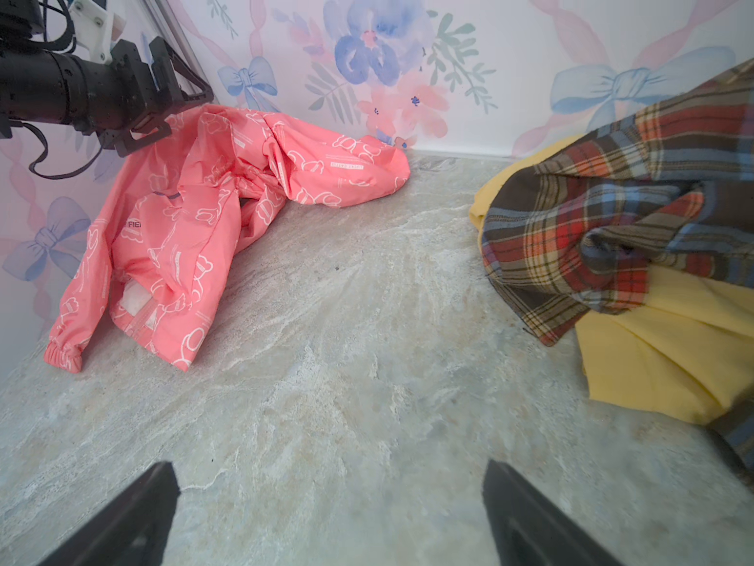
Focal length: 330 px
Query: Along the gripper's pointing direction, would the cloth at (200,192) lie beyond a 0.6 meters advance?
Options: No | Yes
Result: No
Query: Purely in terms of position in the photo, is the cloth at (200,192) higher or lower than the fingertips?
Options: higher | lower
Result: higher
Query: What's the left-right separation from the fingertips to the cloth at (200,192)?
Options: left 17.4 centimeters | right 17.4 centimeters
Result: left 17.4 centimeters
